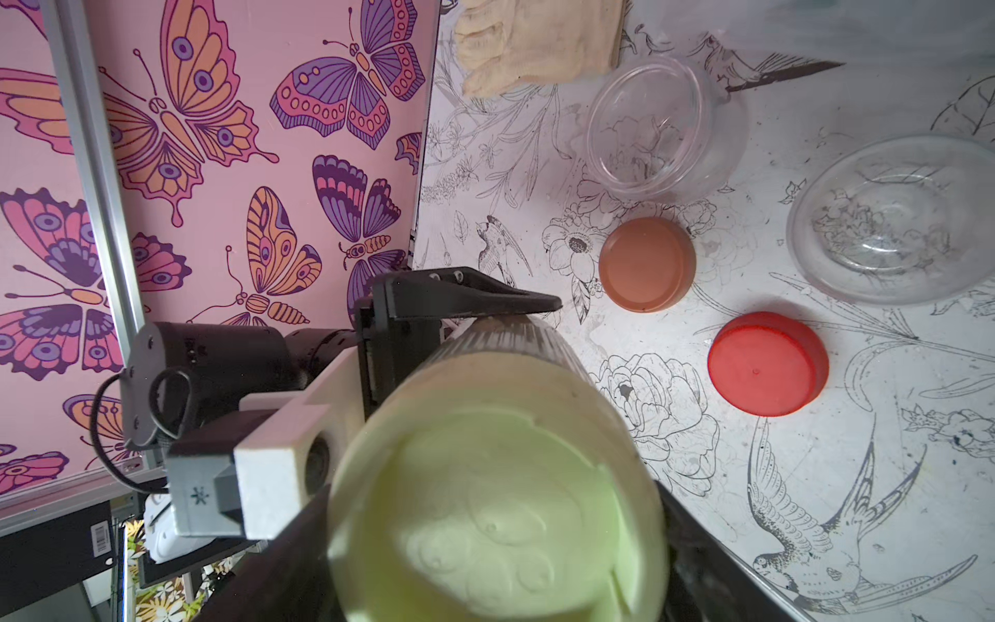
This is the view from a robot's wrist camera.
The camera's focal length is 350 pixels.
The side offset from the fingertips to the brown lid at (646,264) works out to 0.140 m to the right.
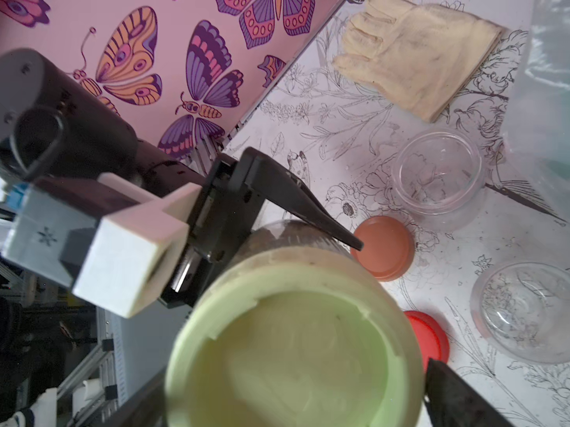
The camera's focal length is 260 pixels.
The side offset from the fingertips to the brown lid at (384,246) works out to 0.106 m to the right.
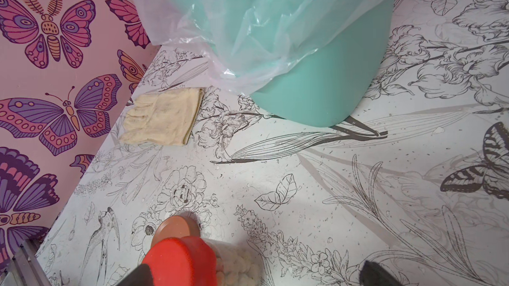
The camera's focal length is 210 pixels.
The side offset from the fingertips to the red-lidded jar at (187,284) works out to 0.054 m to the left.
